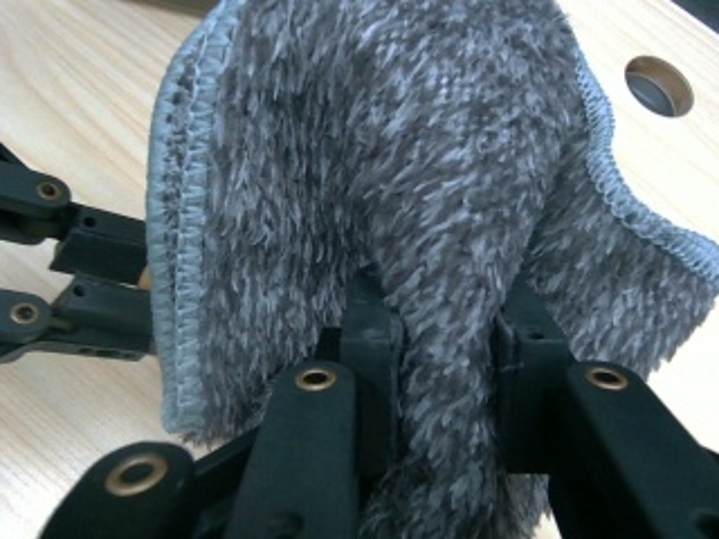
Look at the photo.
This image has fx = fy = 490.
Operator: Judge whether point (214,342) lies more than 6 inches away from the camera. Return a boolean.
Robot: False
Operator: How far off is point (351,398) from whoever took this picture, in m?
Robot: Approx. 0.065 meters
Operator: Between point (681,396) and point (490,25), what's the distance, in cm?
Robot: Approx. 22.8 centimeters
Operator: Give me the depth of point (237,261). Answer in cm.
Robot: Approx. 8.6 centimeters
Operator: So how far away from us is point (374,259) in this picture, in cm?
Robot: Approx. 8.7 centimeters
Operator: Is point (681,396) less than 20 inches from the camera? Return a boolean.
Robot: True
